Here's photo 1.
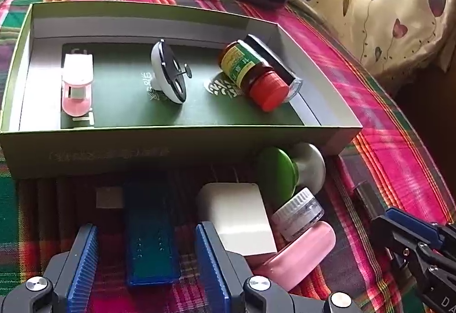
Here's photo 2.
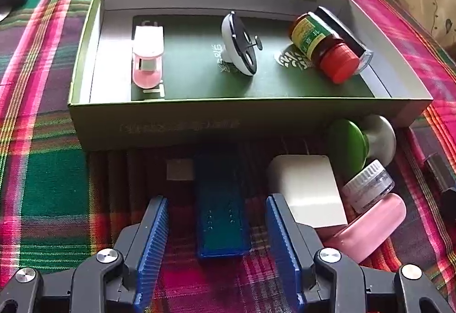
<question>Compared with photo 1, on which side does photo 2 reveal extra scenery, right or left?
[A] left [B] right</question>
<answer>A</answer>
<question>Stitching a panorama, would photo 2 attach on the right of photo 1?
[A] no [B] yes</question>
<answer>A</answer>
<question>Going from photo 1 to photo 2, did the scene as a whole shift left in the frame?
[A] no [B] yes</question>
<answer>A</answer>
